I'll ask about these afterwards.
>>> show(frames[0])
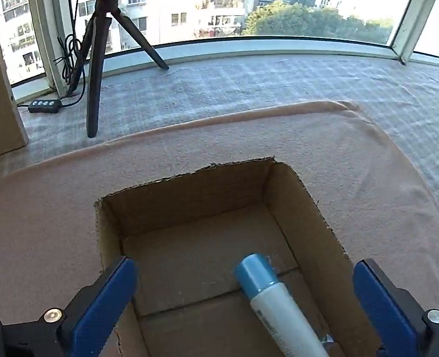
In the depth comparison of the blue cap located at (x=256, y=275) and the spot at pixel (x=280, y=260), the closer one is the blue cap located at (x=256, y=275).
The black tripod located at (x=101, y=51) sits two hundred ninety-eight millimetres from the camera.
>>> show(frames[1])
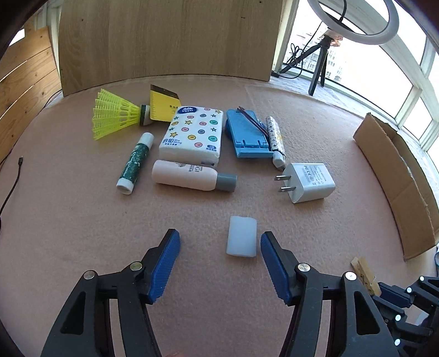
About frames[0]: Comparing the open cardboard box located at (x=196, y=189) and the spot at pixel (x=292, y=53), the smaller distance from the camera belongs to the open cardboard box located at (x=196, y=189).
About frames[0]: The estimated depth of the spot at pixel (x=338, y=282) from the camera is one hundred eighty-three millimetres.
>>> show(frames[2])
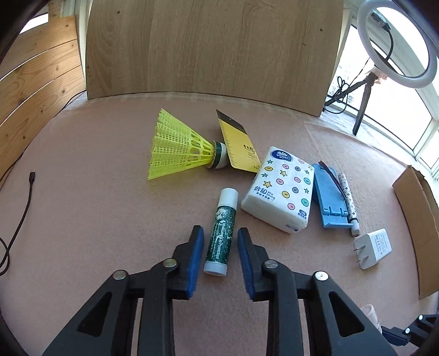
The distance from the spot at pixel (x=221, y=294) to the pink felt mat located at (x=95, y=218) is one hundred twenty-two millimetres.
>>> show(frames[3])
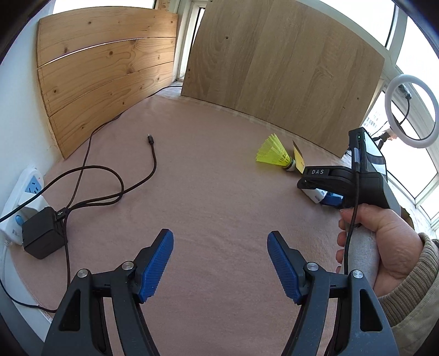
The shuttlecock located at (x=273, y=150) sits two hundred seventy-eight millimetres from the camera.
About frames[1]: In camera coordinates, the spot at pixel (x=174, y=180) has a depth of one hundred thirty-six millimetres.
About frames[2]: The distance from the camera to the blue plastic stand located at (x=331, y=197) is one hundred forty-four millimetres.
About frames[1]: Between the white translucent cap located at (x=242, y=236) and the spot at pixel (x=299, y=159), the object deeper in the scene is the spot at pixel (x=299, y=159).
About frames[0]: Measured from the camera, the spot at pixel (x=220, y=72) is four hundred thirty-nine millimetres away.
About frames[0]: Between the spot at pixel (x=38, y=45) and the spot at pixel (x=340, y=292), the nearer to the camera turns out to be the spot at pixel (x=340, y=292).
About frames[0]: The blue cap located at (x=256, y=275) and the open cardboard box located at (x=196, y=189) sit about eighty-five millimetres from each other.
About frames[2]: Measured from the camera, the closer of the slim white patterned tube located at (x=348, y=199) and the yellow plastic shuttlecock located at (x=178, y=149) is the yellow plastic shuttlecock.
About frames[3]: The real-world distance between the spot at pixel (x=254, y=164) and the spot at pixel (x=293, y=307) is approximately two hundred forty-eight millimetres.
